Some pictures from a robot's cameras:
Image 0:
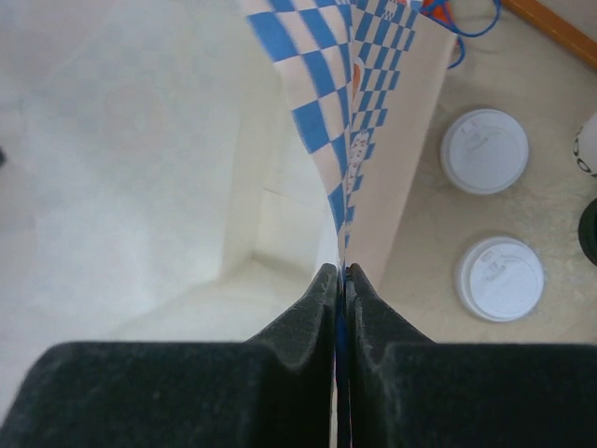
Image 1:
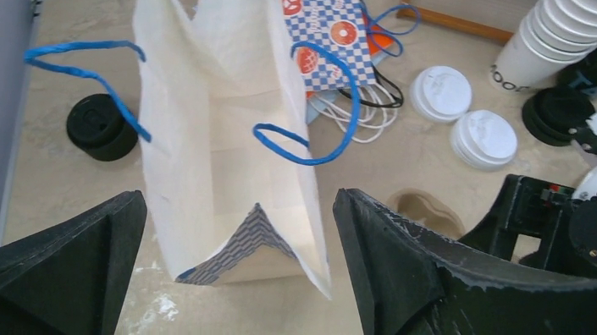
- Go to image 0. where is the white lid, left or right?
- right
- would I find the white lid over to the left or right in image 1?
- right
